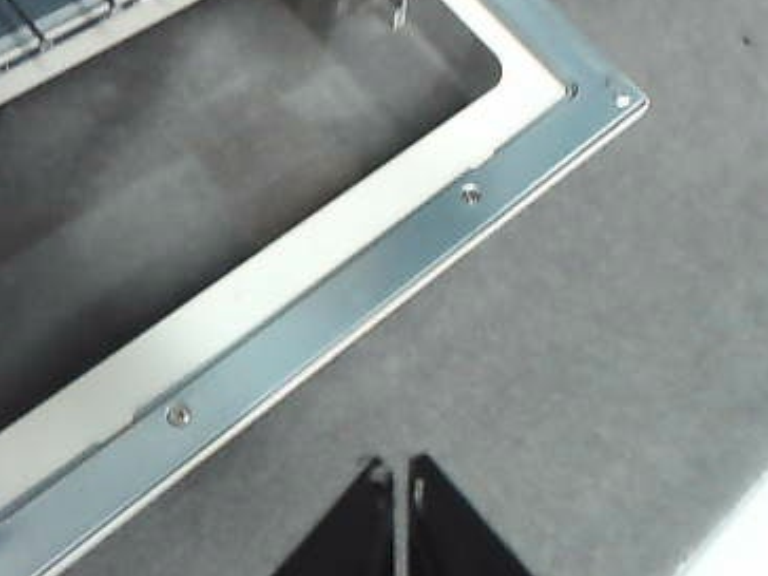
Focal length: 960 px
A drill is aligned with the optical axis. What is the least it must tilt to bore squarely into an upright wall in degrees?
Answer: Approx. 65 degrees.
